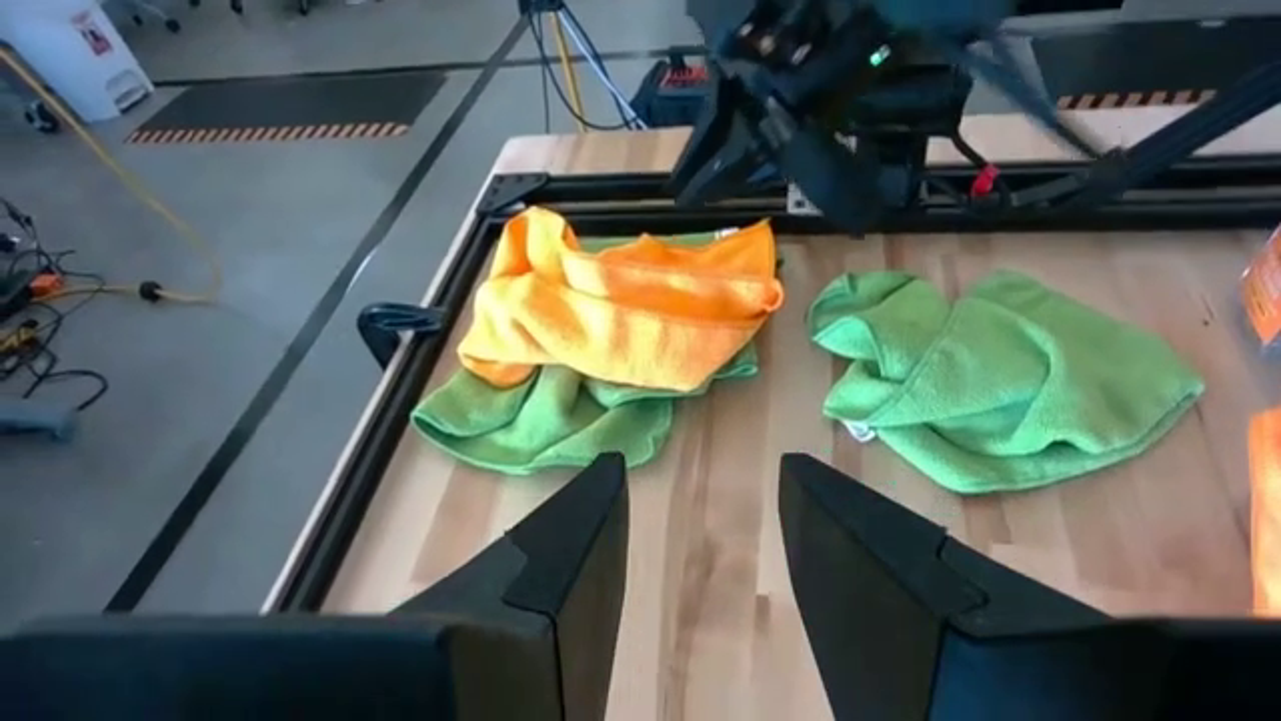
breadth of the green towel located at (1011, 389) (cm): 22.2
